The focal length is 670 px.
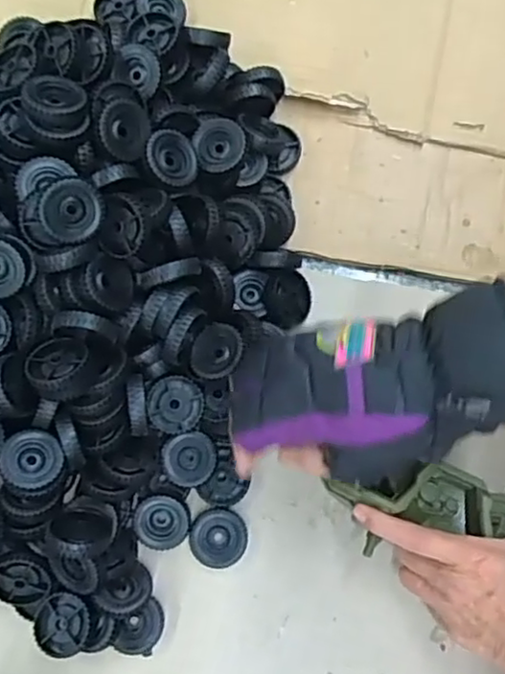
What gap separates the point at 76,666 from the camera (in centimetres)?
49.4

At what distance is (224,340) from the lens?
0.498m

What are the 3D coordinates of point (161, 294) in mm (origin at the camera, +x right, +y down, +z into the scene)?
(-66, -31, 485)

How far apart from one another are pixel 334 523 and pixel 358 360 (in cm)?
18.7

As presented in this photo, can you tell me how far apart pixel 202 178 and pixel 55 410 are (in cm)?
20.9

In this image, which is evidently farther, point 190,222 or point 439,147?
point 439,147

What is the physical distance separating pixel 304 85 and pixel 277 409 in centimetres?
32.7

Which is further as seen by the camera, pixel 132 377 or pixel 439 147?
pixel 439 147

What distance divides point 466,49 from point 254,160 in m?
0.227

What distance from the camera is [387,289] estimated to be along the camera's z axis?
561 mm

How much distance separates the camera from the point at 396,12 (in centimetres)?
60.8

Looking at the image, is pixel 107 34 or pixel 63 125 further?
pixel 107 34

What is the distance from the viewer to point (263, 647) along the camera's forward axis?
49.8cm

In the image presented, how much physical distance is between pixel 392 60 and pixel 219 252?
243mm

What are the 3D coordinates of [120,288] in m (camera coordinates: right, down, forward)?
(-0.096, -0.035, 0.486)

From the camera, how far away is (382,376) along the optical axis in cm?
38.3

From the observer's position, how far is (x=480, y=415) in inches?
14.20

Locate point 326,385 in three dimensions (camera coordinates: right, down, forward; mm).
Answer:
(43, 29, 388)

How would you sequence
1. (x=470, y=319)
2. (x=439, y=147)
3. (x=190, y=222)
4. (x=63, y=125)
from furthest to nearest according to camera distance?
(x=439, y=147) > (x=190, y=222) > (x=63, y=125) > (x=470, y=319)

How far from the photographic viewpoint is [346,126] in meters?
0.590

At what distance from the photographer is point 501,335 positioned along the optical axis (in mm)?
365

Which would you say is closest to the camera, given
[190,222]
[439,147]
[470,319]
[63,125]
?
[470,319]

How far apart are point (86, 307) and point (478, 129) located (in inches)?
14.56
